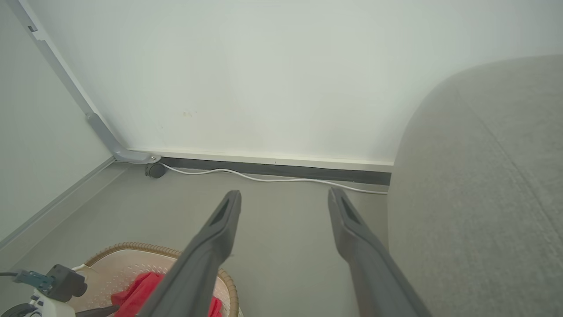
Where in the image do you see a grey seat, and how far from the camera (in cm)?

(484,198), 14.0 cm

